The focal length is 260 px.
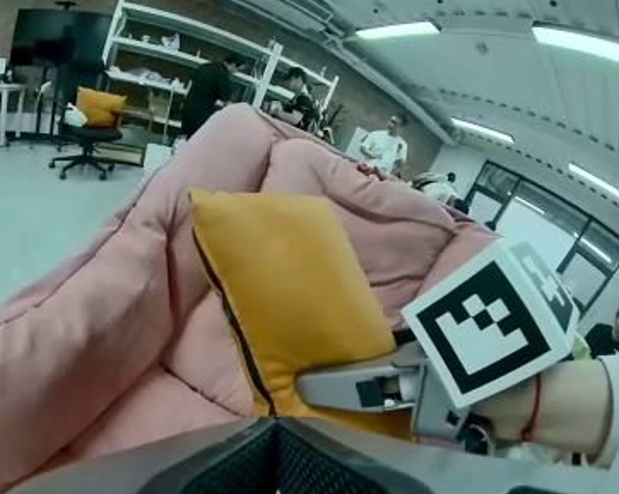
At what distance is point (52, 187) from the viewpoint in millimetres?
1504

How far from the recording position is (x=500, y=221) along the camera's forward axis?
508.7 cm

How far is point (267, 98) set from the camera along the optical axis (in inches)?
142.45

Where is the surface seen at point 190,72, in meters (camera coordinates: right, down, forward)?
(-1.488, -2.404, 3.011)

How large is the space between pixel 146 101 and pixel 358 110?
11.162 ft

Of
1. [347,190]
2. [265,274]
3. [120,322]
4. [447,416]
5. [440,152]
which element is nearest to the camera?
[447,416]

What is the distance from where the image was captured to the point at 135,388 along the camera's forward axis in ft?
0.958

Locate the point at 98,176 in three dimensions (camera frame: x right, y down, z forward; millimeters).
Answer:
(-1942, -747, 1977)

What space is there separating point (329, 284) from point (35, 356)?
0.296m

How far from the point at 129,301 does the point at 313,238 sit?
0.258 metres

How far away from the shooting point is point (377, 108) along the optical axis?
4685 mm

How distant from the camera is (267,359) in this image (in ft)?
0.611

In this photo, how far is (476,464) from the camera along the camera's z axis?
4.9 cm

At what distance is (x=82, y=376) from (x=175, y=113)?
12.089ft

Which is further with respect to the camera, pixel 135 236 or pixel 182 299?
pixel 182 299

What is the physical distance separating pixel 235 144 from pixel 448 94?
17.441 feet

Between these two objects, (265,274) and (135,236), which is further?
(135,236)

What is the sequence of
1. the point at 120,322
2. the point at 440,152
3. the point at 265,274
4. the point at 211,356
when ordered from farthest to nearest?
the point at 440,152
the point at 211,356
the point at 120,322
the point at 265,274

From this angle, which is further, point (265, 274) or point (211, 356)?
point (211, 356)

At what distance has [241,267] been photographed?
19.7 cm

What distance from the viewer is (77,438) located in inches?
7.33

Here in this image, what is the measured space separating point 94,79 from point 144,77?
25.26 inches

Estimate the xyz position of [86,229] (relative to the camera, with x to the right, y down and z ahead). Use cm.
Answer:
(-137.3, -16.3, 128.2)
